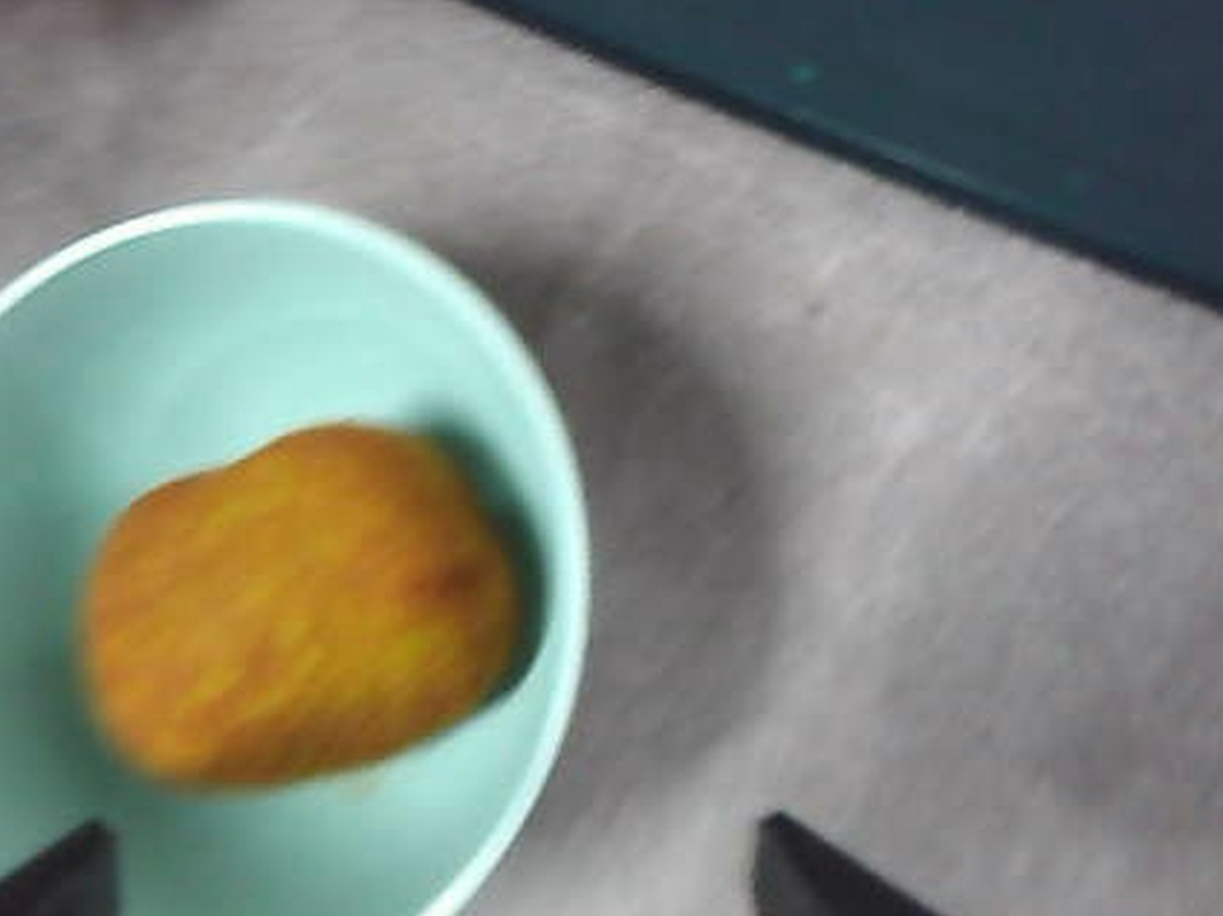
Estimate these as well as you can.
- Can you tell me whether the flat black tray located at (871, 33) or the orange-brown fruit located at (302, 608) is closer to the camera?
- The orange-brown fruit is nearer the lens.
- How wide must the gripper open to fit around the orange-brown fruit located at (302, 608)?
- Around 7 centimeters, I'd say.
